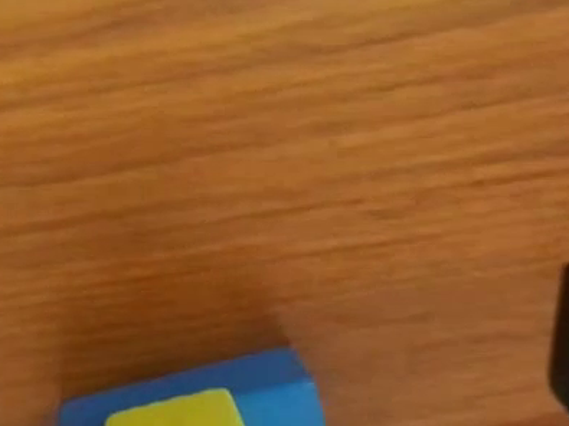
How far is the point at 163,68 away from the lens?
251mm

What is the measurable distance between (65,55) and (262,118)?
0.164 feet

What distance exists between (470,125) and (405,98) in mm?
17

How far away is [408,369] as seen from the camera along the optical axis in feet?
0.904

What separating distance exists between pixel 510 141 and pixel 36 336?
0.125 meters

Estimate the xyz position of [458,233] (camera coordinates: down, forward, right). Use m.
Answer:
(0.005, 0.272, 0.042)

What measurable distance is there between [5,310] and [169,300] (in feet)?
0.134

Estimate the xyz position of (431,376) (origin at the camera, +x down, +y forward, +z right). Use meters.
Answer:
(0.041, 0.277, 0.036)

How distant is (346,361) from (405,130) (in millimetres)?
60

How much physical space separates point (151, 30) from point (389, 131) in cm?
6.3

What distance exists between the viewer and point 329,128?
0.856 feet

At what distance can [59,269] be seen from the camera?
255mm

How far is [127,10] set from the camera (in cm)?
24.7

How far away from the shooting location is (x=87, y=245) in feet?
0.838

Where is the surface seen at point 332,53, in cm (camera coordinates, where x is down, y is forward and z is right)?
(-3.8, 25.8, 1.1)

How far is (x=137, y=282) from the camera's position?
25.9 cm

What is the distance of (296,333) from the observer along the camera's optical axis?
0.269m

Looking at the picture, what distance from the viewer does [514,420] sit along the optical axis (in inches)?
11.14
